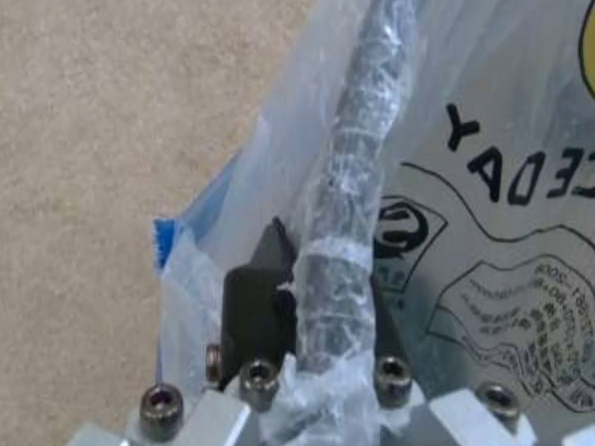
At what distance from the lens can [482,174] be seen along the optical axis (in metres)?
0.211

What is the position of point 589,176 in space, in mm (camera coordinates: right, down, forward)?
(114, -13, 203)

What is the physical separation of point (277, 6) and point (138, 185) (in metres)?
0.232

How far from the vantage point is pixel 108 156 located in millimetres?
453

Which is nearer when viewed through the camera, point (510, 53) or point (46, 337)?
point (510, 53)

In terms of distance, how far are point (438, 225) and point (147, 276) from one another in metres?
0.276

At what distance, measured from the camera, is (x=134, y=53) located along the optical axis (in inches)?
19.90

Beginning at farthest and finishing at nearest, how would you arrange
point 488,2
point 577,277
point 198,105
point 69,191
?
1. point 198,105
2. point 69,191
3. point 577,277
4. point 488,2

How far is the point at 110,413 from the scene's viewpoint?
0.372m

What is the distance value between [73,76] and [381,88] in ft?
1.468

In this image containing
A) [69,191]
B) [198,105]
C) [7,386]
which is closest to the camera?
[7,386]

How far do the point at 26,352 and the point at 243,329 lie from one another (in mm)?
332

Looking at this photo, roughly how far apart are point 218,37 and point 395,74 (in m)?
0.448

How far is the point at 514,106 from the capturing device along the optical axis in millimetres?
195

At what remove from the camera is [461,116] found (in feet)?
0.656

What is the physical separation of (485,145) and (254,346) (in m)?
0.131

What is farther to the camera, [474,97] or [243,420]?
[474,97]

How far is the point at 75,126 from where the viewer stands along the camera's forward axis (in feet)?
1.502

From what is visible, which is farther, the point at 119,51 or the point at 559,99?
the point at 119,51

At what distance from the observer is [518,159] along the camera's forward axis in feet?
0.674

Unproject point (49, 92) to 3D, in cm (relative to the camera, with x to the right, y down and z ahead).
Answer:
(-24.5, -9.7, 46.7)

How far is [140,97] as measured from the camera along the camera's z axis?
48.7 cm

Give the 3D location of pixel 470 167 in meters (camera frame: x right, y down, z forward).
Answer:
(0.071, -0.017, 0.211)
